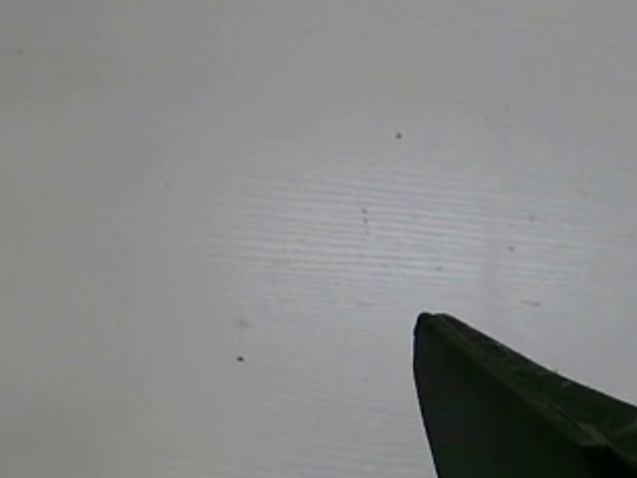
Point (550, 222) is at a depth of 43.0 cm.
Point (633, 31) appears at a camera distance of 45.3 cm.
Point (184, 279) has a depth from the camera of 38.0 cm.
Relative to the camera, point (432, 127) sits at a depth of 41.9 cm.
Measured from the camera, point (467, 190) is 42.1 cm away.
